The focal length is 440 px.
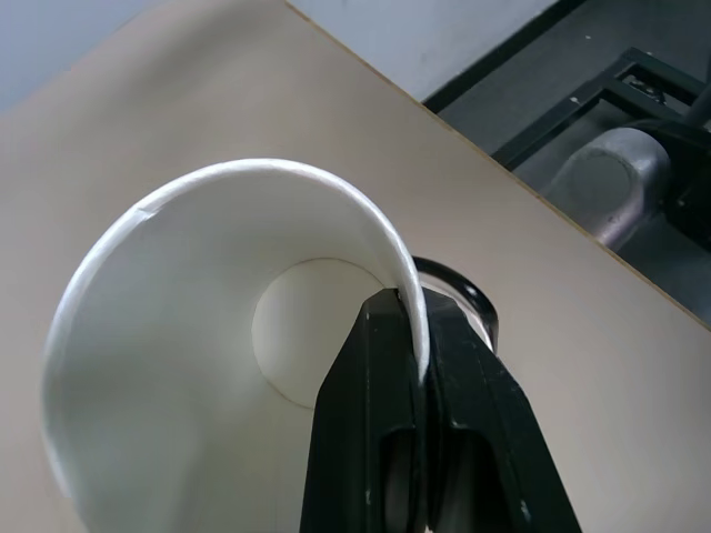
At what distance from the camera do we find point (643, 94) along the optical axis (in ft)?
3.073

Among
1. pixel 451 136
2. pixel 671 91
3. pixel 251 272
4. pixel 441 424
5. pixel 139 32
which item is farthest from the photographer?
pixel 671 91

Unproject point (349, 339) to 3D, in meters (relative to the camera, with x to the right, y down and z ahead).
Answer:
(-0.001, 0.011, 0.070)

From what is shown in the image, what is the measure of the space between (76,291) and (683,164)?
0.449 metres

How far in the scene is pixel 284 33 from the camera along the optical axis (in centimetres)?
40.3

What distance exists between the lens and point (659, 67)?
0.951 metres

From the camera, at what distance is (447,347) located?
0.068 m

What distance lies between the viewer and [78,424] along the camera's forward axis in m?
0.076

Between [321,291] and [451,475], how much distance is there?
81 millimetres

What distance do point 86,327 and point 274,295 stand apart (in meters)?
0.065

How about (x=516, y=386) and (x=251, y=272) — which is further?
(x=251, y=272)

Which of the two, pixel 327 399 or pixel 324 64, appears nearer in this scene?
pixel 327 399

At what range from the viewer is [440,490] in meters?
0.063

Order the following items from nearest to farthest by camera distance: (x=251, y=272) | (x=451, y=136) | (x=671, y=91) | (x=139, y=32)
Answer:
(x=251, y=272) < (x=451, y=136) < (x=139, y=32) < (x=671, y=91)

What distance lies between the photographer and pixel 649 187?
0.378 m

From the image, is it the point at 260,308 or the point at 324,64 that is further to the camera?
the point at 324,64

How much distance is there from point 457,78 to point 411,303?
118.4cm

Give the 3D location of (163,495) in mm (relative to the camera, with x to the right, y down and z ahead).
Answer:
(-37, 44, 84)

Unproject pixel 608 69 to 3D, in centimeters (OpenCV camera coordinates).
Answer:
(58.1, -46.0, 99.6)

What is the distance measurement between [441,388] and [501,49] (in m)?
1.267

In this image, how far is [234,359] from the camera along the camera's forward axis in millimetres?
133

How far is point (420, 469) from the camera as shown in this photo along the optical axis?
6.0cm
